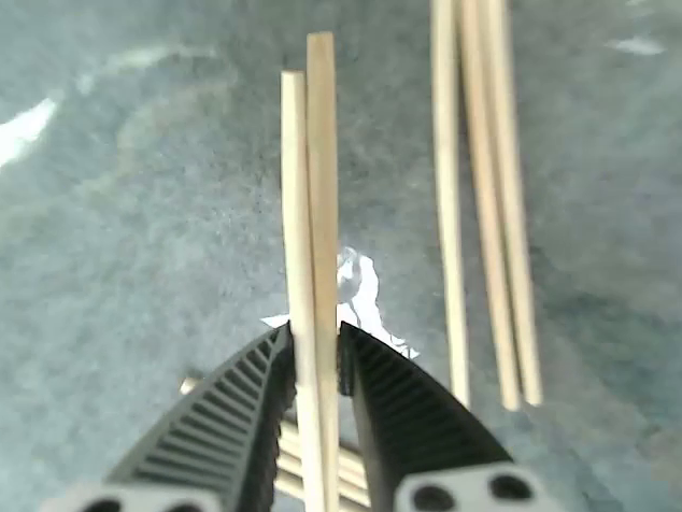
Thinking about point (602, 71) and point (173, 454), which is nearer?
point (173, 454)

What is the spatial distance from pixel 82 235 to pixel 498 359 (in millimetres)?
156

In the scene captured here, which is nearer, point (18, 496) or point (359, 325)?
point (359, 325)

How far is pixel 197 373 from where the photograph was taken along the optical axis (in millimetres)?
188

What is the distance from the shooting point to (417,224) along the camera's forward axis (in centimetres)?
16.5

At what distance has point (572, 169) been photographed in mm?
158

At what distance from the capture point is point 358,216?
0.164 metres

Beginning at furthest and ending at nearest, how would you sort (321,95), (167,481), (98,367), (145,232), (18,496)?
1. (18,496)
2. (98,367)
3. (145,232)
4. (321,95)
5. (167,481)

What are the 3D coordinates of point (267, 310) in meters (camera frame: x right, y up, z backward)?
(-0.027, -0.020, -0.178)

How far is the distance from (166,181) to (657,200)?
163mm

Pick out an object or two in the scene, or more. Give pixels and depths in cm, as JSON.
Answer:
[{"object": "table", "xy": [115, 235], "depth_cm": 16.7}]

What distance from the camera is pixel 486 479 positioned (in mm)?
74

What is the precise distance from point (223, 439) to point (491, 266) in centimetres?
11.3

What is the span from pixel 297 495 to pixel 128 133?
16.1cm

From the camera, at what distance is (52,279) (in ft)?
0.568

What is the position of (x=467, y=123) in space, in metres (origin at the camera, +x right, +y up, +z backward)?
(0.039, 0.041, -0.152)

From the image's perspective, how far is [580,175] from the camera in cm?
15.9

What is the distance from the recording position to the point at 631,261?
0.560 feet
